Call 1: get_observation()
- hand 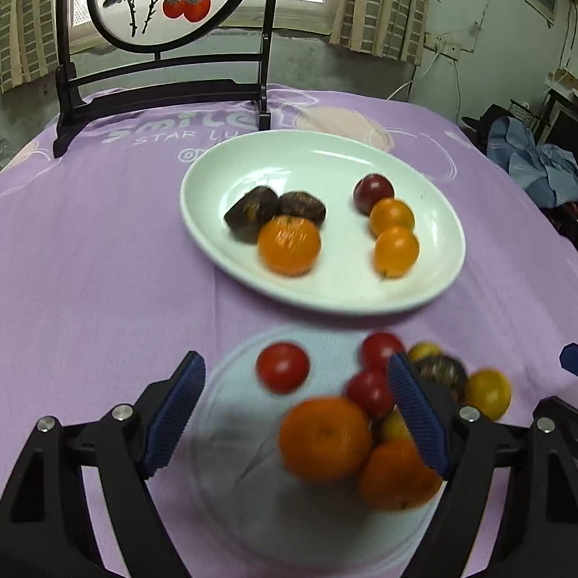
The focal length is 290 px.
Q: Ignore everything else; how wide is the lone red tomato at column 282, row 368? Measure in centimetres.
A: around 3.0 cm
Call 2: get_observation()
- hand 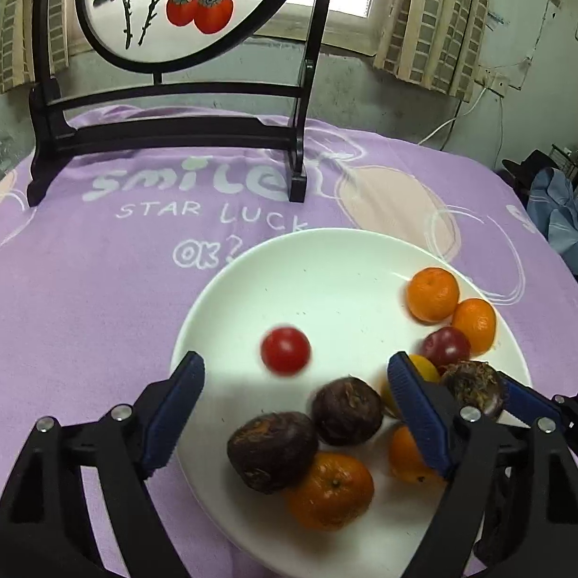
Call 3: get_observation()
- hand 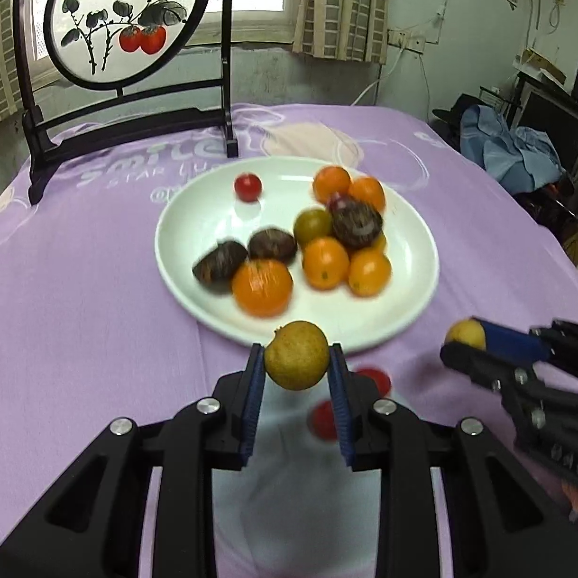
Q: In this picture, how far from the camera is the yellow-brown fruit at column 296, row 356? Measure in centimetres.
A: around 10.7 cm
